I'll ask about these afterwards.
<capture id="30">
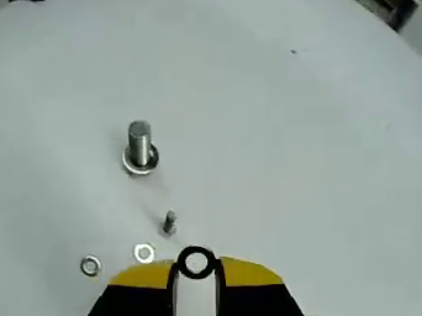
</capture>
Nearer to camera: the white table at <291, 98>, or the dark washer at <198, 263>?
The dark washer.
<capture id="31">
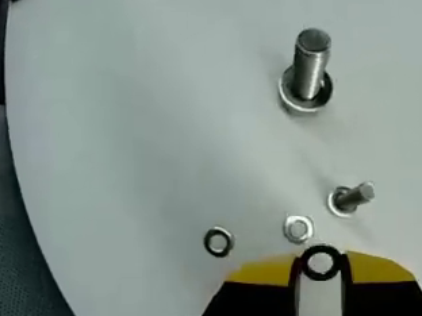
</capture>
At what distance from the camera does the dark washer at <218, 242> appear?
Roughly 18.2 centimeters.
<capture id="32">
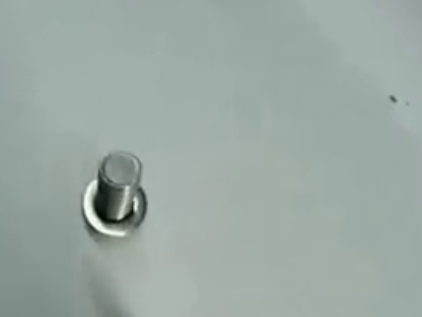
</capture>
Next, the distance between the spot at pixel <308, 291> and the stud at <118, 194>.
approx 15.2 centimeters
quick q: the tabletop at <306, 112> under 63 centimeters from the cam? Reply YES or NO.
YES
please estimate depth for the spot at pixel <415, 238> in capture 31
About 15.0 centimeters.
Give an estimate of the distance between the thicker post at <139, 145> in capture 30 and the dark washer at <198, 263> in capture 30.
roughly 12.0 centimeters
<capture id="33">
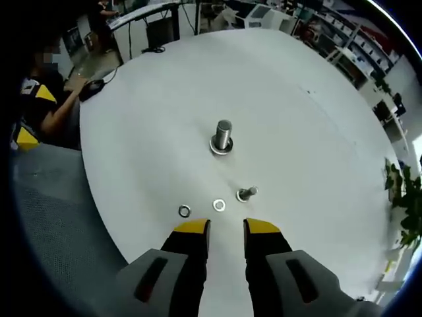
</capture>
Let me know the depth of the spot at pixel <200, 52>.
34.4 centimeters or so.
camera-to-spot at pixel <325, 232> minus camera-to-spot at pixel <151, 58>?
About -13.4 centimeters.
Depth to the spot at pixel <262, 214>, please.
Somewhere near 19.7 centimeters.
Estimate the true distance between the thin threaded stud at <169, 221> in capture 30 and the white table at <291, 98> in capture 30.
Roughly 25.5 centimeters in a straight line.
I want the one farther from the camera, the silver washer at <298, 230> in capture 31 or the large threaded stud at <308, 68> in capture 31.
The more distant is the silver washer.
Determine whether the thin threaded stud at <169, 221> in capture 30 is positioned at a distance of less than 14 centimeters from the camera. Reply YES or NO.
NO
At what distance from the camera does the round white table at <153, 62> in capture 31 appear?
The round white table at <153, 62> in capture 31 sits about 22.6 centimeters away.
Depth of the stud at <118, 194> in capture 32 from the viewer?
Estimated at 14.2 centimeters.
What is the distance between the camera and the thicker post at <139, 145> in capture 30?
Maybe 21.5 centimeters.
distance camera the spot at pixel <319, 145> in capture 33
I'd say 25.8 centimeters.
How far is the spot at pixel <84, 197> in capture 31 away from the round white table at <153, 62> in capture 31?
It's about 12.1 centimeters.
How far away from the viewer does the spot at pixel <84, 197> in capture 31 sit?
About 21.2 centimeters from the camera.
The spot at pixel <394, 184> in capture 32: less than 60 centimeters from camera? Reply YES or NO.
YES
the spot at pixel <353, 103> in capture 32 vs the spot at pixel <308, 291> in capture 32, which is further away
Looks like the spot at pixel <353, 103> in capture 32.
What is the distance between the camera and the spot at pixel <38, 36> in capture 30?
Close to 31.5 centimeters.
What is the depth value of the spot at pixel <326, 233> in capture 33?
Its depth is about 18.8 centimeters.
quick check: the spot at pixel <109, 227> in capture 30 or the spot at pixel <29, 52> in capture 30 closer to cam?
The nearer one is the spot at pixel <109, 227> in capture 30.
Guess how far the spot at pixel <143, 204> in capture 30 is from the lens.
24.5 centimeters from the camera.
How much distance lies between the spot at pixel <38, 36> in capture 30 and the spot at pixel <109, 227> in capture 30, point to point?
Estimated: 32.6 centimeters.
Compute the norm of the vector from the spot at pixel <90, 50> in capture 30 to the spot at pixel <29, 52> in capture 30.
Approximately 10.0 centimeters.
